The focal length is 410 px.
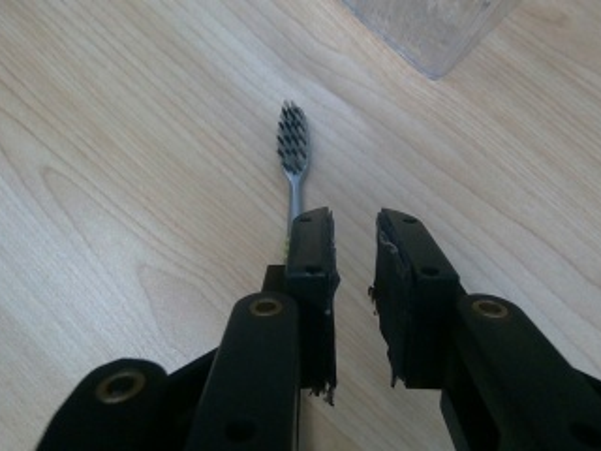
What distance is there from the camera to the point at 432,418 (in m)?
0.16

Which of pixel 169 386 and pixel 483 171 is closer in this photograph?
pixel 169 386

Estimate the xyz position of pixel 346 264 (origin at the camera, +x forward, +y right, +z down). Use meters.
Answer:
(0.170, 0.019, 0.016)

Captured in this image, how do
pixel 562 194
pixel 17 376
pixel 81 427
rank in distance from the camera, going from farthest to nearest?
pixel 562 194 > pixel 17 376 > pixel 81 427

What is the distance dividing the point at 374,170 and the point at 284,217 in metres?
0.04

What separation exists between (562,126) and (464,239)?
7.4 centimetres

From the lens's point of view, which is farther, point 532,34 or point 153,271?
point 532,34

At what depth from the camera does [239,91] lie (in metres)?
0.18

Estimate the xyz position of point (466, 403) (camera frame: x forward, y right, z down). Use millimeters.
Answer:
(69, 28, 30)

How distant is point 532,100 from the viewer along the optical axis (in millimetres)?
187

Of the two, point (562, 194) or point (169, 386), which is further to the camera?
point (562, 194)

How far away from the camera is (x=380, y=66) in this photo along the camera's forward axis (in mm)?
189

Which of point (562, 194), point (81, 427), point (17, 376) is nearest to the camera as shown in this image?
point (81, 427)

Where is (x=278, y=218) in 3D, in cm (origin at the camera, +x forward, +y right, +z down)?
(17.3, -0.9, -0.3)

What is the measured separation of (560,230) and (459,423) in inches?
5.53

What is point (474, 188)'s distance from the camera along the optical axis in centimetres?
17.8

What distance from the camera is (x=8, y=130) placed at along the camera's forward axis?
0.582ft

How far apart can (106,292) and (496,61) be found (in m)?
0.20

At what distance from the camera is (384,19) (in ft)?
0.59

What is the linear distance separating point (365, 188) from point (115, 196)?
0.11 metres

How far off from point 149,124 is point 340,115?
0.277 ft

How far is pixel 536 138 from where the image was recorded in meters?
0.18

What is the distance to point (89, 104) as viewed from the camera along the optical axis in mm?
181
